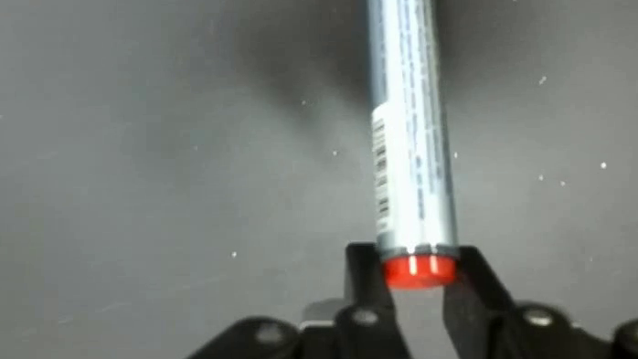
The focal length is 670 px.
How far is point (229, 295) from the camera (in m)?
0.268
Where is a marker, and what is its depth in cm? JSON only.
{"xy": [412, 153], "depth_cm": 16.5}
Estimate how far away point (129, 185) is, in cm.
24.8
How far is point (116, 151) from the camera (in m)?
0.242
